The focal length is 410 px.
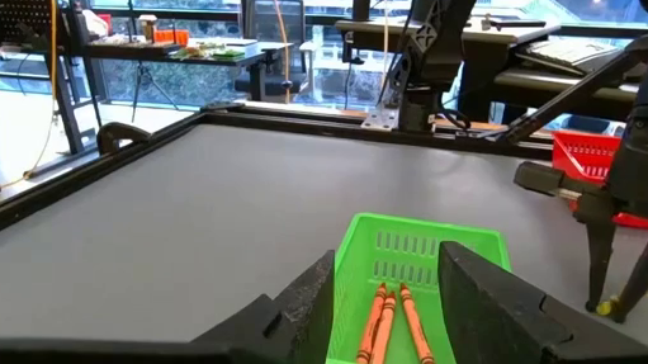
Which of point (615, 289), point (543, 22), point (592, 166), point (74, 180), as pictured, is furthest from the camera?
point (543, 22)

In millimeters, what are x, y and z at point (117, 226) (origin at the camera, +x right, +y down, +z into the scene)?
(-205, 44, 414)

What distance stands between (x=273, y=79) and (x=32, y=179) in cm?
155.6

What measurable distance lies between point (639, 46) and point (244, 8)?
10.370 feet

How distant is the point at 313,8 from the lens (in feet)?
10.653

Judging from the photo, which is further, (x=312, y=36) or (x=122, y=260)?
(x=312, y=36)

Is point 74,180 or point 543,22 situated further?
point 543,22

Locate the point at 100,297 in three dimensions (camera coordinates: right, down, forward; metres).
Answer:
(-0.172, 0.089, 0.320)

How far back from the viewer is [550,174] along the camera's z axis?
0.310m

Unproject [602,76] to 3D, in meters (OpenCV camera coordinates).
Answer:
(0.371, -0.140, 0.530)

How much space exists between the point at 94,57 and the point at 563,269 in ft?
7.628

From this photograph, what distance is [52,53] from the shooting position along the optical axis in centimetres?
208.9

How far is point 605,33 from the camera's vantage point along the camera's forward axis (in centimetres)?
279.5

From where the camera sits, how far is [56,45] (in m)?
2.068

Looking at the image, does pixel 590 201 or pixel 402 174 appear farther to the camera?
pixel 402 174

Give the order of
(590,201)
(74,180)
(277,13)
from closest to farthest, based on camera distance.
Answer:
(590,201) → (74,180) → (277,13)

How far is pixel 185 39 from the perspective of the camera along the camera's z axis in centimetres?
222.9

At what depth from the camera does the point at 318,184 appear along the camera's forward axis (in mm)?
507

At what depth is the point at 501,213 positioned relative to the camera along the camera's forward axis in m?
0.445

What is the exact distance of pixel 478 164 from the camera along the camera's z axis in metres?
0.569

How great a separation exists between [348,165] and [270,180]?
0.370ft

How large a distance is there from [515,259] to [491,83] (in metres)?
0.636

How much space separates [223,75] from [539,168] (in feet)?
10.942
